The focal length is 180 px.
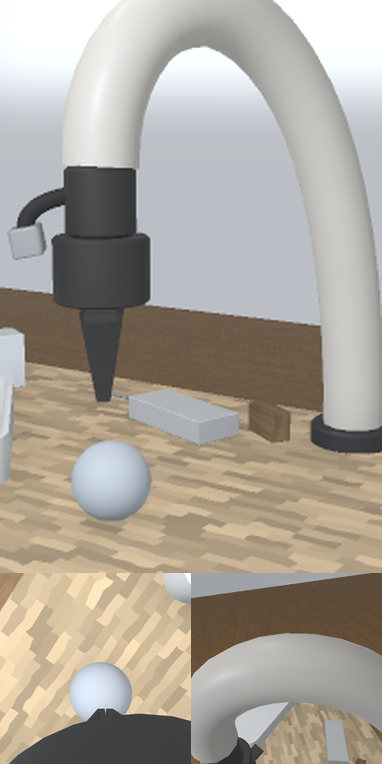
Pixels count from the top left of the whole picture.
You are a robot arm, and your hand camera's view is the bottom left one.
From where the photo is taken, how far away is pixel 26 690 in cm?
23.0

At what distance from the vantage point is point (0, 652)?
0.725 ft

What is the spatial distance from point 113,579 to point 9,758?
0.264 metres

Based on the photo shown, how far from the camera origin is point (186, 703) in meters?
0.239

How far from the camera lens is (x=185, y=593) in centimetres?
19.1

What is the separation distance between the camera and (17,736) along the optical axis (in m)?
0.241

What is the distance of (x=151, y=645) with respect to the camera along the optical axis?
22.4 cm

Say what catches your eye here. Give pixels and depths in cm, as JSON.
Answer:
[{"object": "ball", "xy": [100, 690], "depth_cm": 16.6}]

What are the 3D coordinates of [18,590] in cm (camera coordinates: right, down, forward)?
(-8.9, -8.9, 20.9)

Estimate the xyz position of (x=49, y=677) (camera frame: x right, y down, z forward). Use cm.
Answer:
(-5.7, 1.1, 22.8)

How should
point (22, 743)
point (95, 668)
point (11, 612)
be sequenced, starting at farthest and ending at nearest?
1. point (22, 743)
2. point (11, 612)
3. point (95, 668)

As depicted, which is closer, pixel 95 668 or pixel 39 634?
pixel 95 668

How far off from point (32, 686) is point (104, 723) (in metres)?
0.211

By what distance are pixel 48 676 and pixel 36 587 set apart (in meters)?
0.104

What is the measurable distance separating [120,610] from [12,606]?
0.411ft

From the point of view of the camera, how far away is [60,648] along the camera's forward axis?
22.2cm

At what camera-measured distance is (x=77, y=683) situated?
0.178 m

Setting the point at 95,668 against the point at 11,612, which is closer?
the point at 95,668
